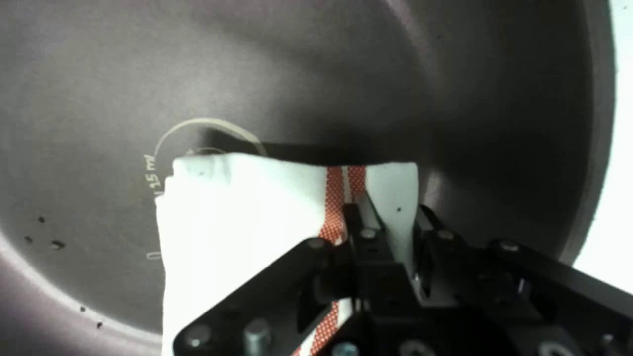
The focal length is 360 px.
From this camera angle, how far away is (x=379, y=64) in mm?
165

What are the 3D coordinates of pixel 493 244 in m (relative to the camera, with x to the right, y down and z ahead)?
(0.060, 0.022, 0.124)

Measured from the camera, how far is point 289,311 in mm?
97

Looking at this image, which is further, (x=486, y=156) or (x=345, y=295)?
(x=486, y=156)

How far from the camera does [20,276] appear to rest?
20.5 centimetres

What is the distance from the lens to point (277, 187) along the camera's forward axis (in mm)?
167

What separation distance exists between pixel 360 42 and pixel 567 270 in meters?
0.12

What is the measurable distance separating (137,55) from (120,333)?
169 mm

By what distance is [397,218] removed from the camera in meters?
0.15

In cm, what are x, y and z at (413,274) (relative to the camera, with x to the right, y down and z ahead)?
(3.6, 3.6, 13.7)

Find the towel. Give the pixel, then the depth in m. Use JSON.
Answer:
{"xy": [242, 222], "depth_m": 0.172}

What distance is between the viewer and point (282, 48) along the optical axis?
16.2cm

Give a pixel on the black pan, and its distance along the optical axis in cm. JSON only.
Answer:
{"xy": [296, 84], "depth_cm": 16.8}

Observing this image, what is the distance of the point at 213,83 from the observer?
16.7 centimetres

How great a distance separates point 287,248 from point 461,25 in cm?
12.1

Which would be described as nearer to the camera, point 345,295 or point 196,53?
point 345,295

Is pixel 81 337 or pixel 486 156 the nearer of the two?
pixel 486 156

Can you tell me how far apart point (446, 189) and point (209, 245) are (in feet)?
0.39

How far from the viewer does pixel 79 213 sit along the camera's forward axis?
19.3 centimetres
